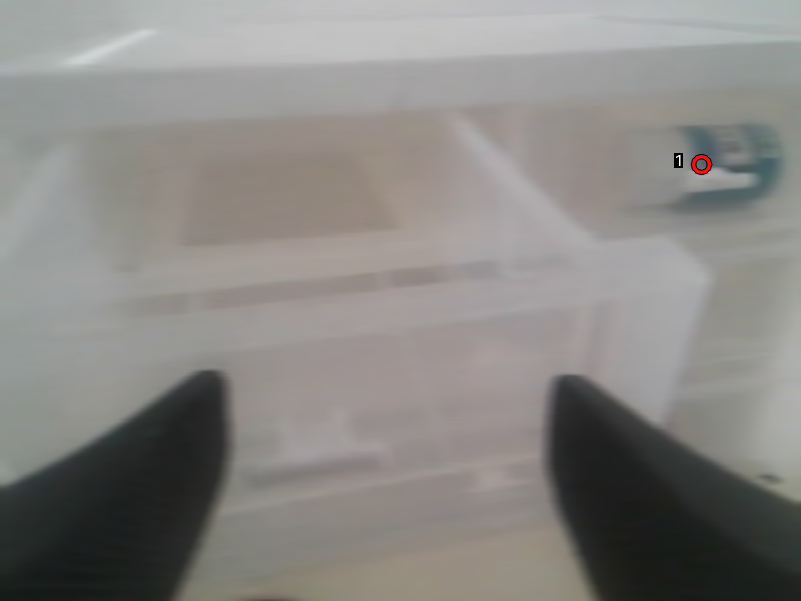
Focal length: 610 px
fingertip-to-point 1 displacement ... Right 5.3 inches / up 0.8 inches / forward 7.0 inches
